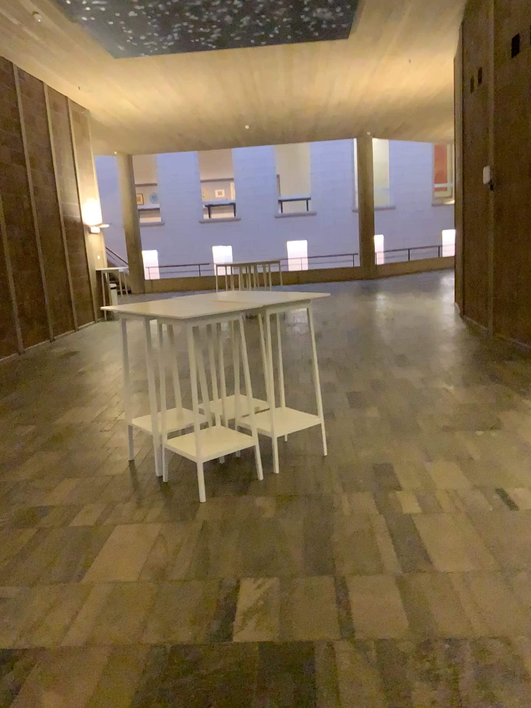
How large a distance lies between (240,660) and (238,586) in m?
0.47

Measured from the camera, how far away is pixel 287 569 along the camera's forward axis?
2783 mm

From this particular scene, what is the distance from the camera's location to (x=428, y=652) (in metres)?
2.17

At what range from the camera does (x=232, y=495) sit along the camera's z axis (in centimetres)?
367

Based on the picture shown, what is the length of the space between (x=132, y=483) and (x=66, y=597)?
128 cm

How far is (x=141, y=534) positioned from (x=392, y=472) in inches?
64.3

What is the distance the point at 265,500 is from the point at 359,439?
3.84 feet

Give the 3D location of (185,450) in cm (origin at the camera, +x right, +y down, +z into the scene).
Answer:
(-47, 63, 352)

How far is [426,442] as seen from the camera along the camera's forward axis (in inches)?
168

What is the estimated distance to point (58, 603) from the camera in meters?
2.65

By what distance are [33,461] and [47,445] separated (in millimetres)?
351

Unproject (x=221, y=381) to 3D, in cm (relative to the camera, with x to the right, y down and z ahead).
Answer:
(-31, 25, 422)

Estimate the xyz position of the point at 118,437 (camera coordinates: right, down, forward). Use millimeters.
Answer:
(-1215, 758, 4906)

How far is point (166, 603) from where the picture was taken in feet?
8.50

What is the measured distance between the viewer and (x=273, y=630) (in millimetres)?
2369

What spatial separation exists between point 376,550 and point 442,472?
1045 mm

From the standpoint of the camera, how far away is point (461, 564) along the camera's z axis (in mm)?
2732

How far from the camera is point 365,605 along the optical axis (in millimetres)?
2479
